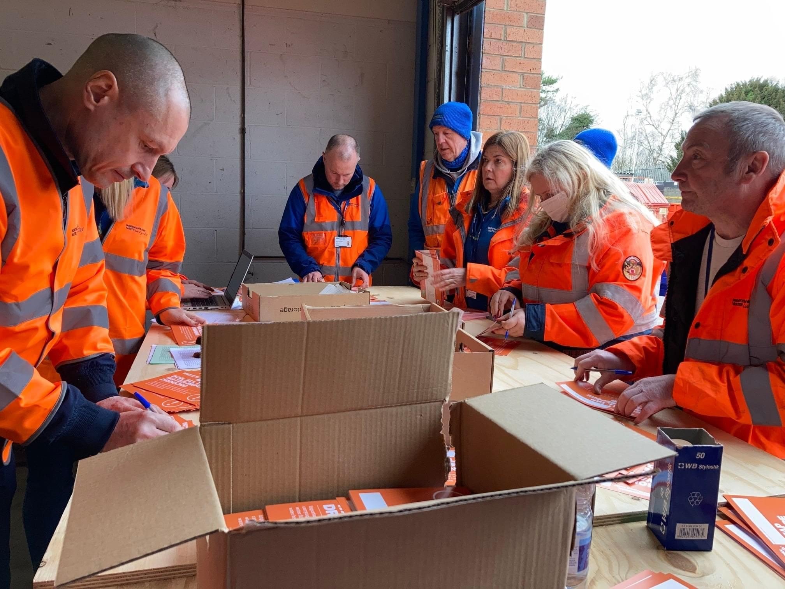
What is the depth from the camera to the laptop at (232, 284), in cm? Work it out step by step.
Edge pixels: (186, 309), (253, 256)
Real size across the line of sight ≈ 41.3 cm
Apparent size = sqrt((253 - 186)^2 + (309 - 256)^2) = 85 px
Focal length ≈ 590 px
Depth = focal length * real size / apparent size = 590 * 41.3 / 85 = 286.7 cm
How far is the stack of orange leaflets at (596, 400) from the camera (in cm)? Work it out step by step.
Edge pixels: (556, 384), (628, 385)
Real size across the line of sight ≈ 20.4 cm
Apparent size = sqrt((628 - 556)^2 + (385 - 384)^2) = 72 px
Depth = focal length * real size / apparent size = 590 * 20.4 / 72 = 167.2 cm
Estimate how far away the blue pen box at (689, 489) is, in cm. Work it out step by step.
Edge pixels: (692, 427), (677, 550)
Real size across the line of sight ≈ 19.1 cm
Apparent size = sqrt((692 - 677)^2 + (550 - 427)^2) = 124 px
Depth = focal length * real size / apparent size = 590 * 19.1 / 124 = 90.9 cm
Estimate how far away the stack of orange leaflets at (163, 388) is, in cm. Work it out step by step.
Edge pixels: (122, 387), (200, 379)
Real size across the line of sight ≈ 21.0 cm
Apparent size = sqrt((200 - 122)^2 + (387 - 379)^2) = 78 px
Depth = focal length * real size / apparent size = 590 * 21.0 / 78 = 158.8 cm
